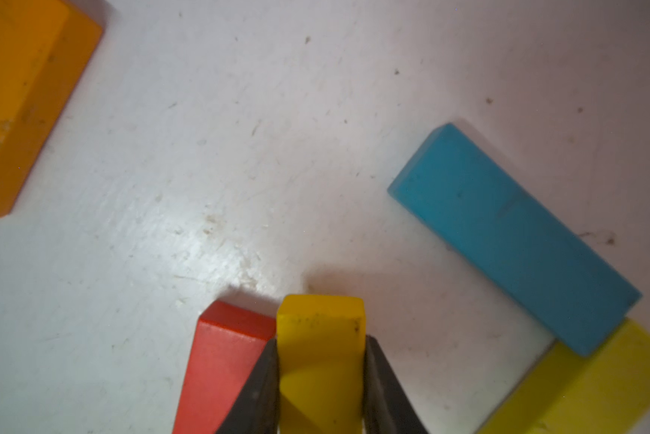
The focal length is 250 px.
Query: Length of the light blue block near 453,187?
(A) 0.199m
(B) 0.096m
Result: (B)
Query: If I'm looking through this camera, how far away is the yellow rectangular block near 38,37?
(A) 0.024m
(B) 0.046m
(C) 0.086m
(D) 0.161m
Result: (C)
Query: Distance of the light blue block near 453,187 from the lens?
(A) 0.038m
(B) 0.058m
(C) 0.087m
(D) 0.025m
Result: (C)
